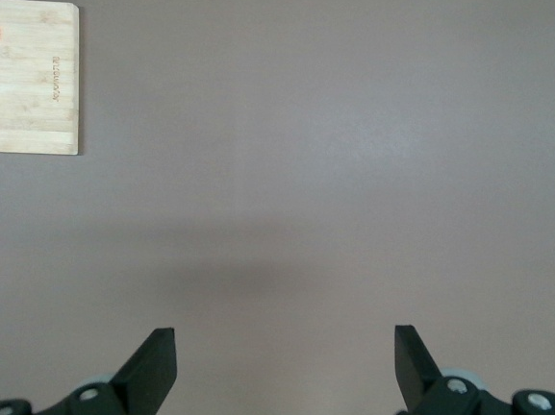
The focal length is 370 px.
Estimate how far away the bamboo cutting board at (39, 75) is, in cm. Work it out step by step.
Physical span: about 23.7 cm
Endpoints: (39, 2), (39, 153)
Apparent span = 153 - 2 = 151 px
Distance from the camera = focal length * physical span / apparent span = 370 * 23.7 / 151 = 58.1 cm
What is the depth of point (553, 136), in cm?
61.7
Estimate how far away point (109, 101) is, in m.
0.606
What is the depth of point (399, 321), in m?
0.636
